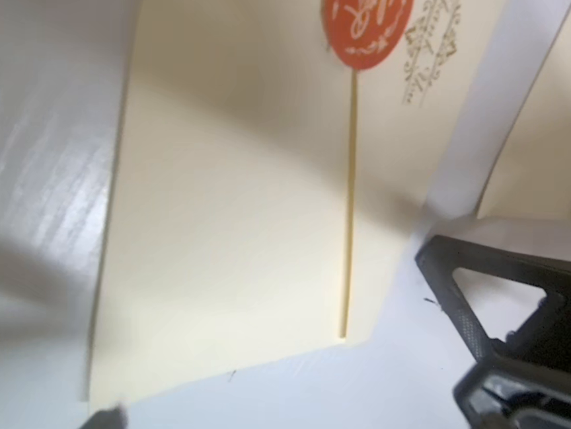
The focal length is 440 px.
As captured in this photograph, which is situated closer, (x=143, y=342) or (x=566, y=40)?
(x=143, y=342)

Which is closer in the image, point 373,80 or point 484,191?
point 373,80

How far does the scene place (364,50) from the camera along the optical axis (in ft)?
0.379

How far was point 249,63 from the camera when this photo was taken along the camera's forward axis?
0.335ft

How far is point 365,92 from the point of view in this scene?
0.407 feet

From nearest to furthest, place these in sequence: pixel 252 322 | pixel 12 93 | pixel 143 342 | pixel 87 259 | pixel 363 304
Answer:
1. pixel 12 93
2. pixel 87 259
3. pixel 143 342
4. pixel 252 322
5. pixel 363 304

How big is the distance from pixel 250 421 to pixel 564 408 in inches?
4.19

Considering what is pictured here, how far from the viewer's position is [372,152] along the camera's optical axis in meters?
0.138

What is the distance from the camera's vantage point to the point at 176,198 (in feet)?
0.361

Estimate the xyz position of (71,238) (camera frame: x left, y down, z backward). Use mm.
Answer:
(48, 5, -101)

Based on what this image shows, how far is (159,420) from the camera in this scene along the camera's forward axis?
0.482 ft

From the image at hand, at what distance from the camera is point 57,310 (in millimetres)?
109

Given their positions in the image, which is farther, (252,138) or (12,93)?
(252,138)

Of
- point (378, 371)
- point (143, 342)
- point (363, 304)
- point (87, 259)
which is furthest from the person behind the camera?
point (378, 371)

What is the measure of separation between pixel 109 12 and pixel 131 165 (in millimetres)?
31

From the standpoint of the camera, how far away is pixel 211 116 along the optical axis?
4.08 inches

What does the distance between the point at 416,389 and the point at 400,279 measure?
95 millimetres

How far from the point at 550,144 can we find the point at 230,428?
7.04 inches

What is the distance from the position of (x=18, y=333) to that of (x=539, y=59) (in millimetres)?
186

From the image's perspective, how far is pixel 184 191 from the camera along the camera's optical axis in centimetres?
11.0

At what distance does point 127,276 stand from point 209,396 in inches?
2.39

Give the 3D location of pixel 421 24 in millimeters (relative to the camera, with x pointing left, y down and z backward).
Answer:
(-39, -51, -122)

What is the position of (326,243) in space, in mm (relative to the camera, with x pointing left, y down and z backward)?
(-14, 9, -148)
